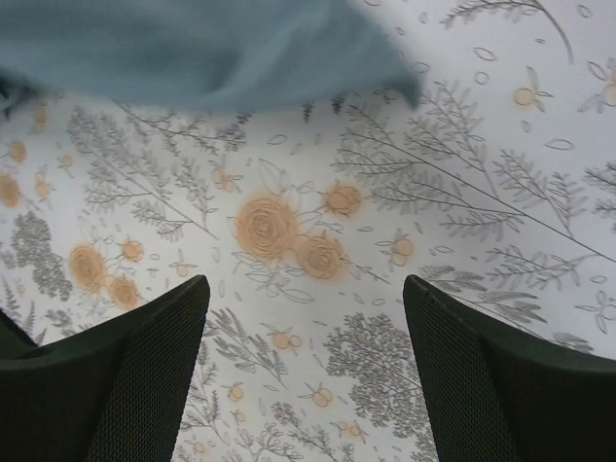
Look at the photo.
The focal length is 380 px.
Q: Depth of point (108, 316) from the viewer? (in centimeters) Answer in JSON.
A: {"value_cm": 31.6}
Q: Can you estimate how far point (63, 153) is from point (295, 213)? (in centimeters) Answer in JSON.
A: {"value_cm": 20.3}
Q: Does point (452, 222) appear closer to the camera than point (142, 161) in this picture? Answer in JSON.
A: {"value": true}
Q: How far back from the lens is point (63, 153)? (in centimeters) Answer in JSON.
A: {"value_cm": 30.2}
